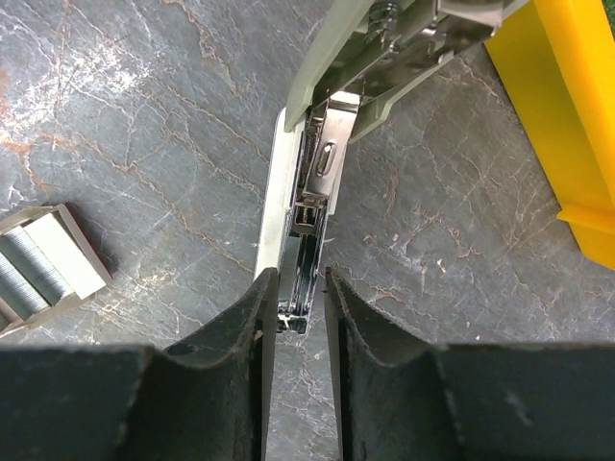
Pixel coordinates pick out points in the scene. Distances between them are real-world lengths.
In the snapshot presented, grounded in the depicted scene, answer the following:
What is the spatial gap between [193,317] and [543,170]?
0.20 meters

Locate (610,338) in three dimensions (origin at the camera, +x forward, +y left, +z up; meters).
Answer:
(0.254, -0.208, -0.073)

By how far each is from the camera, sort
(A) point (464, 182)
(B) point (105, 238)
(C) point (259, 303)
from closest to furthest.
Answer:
1. (C) point (259, 303)
2. (B) point (105, 238)
3. (A) point (464, 182)

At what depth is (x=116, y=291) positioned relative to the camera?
17.0cm

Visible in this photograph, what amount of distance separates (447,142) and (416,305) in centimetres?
8.9

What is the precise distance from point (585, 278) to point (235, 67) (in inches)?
9.41

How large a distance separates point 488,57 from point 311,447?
23.2 cm

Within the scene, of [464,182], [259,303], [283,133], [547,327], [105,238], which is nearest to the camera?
[259,303]

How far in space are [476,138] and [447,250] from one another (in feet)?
0.20

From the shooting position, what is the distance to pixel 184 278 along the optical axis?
176mm

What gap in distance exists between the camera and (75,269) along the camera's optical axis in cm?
15.2

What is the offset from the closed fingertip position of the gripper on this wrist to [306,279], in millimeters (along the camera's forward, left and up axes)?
(6, -2, -2)

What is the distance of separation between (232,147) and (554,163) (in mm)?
158

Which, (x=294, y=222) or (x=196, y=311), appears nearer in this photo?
(x=294, y=222)

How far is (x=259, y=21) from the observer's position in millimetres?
153

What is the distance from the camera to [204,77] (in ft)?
0.51

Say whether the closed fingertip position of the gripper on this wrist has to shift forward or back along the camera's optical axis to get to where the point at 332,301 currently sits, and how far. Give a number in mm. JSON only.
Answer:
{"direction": "back", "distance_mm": 40}

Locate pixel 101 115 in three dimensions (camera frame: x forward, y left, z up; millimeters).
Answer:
(150, 82, 46)

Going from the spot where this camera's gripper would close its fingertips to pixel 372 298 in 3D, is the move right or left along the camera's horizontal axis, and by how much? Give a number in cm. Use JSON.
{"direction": "right", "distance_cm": 3.8}

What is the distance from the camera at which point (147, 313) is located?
177 mm

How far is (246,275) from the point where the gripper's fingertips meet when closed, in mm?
42

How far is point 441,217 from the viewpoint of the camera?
0.20 meters

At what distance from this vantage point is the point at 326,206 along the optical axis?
14.1cm

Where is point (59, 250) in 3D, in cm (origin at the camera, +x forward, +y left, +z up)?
(14.9, 9.9, -0.8)

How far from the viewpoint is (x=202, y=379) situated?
0.04 metres

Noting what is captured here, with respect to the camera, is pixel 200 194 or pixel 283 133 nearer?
pixel 283 133

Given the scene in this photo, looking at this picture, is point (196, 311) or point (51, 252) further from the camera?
point (196, 311)
